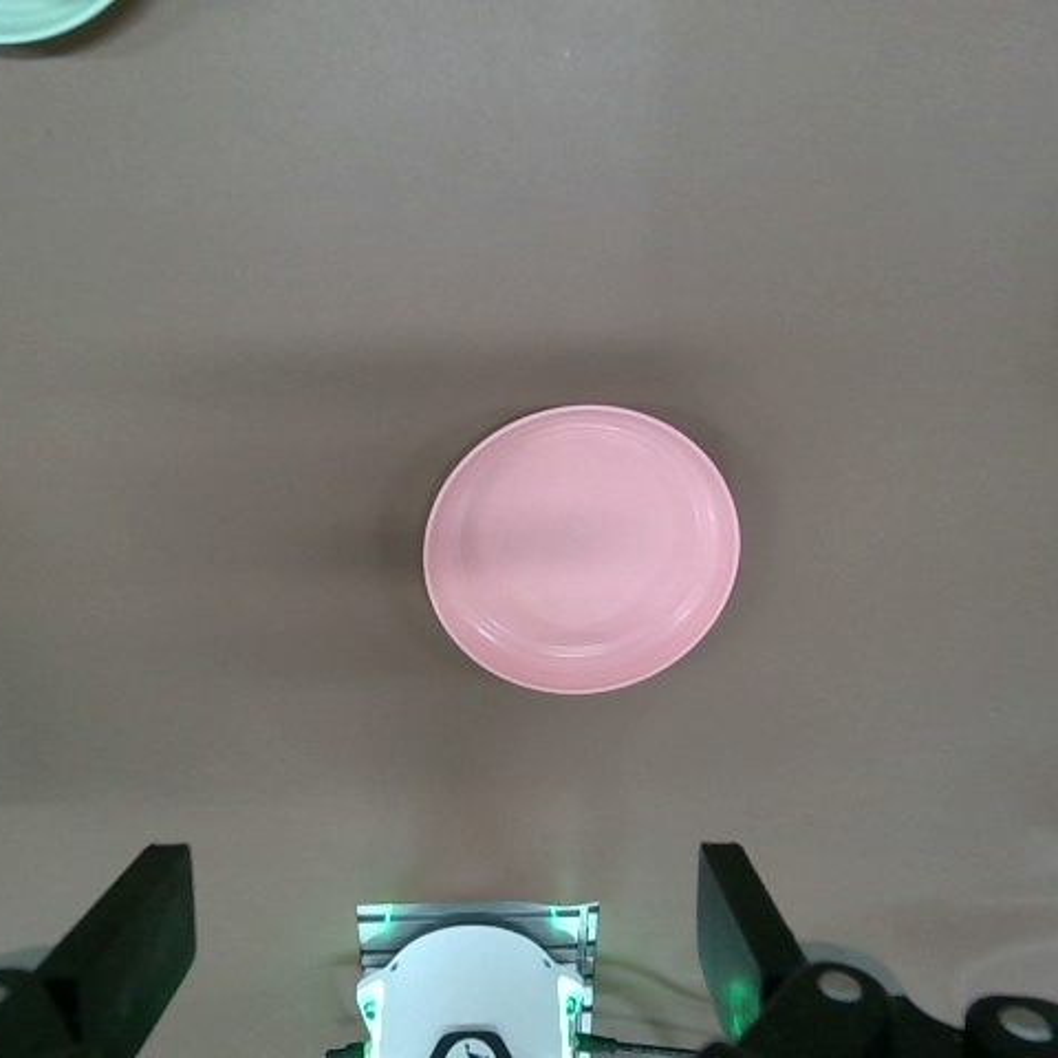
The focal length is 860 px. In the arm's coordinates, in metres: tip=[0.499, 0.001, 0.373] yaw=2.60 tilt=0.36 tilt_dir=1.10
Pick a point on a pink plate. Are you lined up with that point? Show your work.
Pink plate: pixel (580, 552)
Spot straight below the gripper: (465, 368)
Offset right in the picture: about 0.070 m
Offset up in the picture: about -0.121 m
Picture right, in the arm's axes = (cos(yaw), sin(yaw)) = (cos(2.60), sin(2.60)) = (-0.857, 0.516)
Picture up, in the arm's axes = (-sin(yaw), cos(yaw)) = (-0.516, -0.857)
Move = offset right * picture right + offset up * picture up = 0.070 * (-0.857, 0.516) + (-0.121) * (-0.516, -0.857) = (0.002, 0.140) m
Target = tip + move = (0.499, 0.001) + (0.002, 0.140) = (0.501, 0.141) m
Distance to move = sqrt(0.002^2 + 0.140^2) = 0.140 m
Lined up (within 0.02 m)? 0.140 >= 0.02, so no
